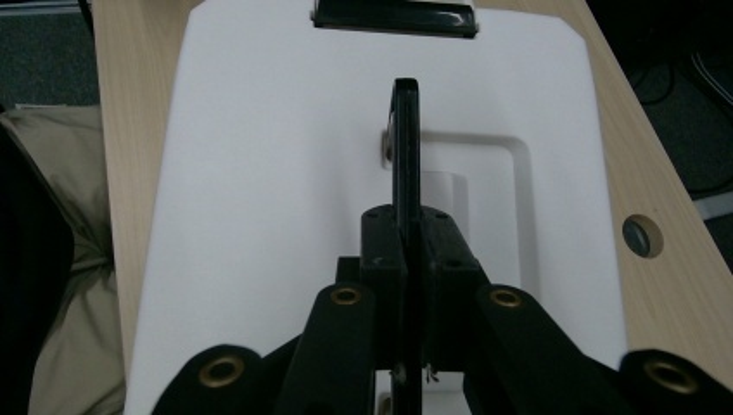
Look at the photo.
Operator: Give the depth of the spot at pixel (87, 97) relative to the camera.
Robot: 1.058 meters.
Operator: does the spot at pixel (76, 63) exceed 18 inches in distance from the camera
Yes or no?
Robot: Yes.
